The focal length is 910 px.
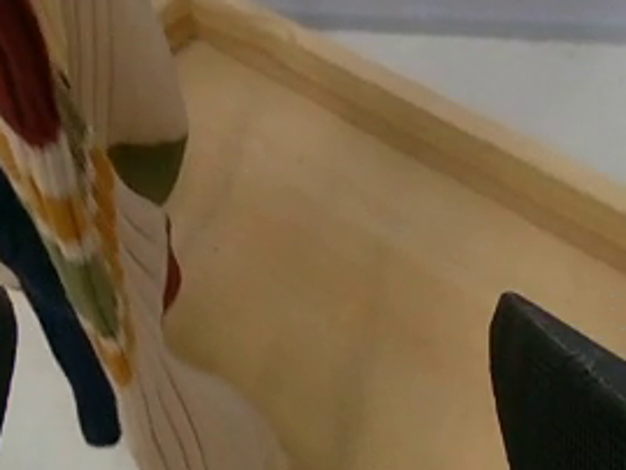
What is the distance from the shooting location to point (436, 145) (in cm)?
54.1

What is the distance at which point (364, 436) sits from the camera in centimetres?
45.8

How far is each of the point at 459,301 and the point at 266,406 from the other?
118 millimetres

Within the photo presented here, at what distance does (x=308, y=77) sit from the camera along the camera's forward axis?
593 millimetres

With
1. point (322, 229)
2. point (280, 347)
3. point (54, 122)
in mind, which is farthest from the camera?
point (322, 229)

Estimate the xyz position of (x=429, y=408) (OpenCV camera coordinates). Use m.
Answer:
(0.058, 0.086, 0.462)

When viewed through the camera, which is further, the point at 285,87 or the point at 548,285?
the point at 285,87

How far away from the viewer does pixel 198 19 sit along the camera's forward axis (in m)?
0.641

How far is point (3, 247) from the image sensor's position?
25.6 cm

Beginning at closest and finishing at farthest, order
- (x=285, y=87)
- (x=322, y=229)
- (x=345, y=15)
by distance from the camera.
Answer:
(x=322, y=229)
(x=285, y=87)
(x=345, y=15)

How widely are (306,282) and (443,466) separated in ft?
0.430

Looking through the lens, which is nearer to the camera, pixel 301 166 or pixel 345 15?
pixel 301 166

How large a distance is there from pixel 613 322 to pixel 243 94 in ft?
0.937

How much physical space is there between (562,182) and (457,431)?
0.461 feet

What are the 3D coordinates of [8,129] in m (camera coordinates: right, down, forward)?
(-0.057, -0.020, 0.168)

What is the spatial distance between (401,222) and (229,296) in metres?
0.109

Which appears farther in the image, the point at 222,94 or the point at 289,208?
the point at 222,94

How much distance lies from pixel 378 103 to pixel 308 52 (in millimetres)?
59

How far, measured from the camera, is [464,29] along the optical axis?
645mm

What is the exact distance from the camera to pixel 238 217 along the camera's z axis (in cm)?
55.5

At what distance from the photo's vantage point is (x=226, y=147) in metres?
0.592

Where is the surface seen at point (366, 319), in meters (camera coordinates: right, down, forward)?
(0.028, 0.046, 0.498)

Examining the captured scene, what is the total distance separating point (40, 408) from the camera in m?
0.496
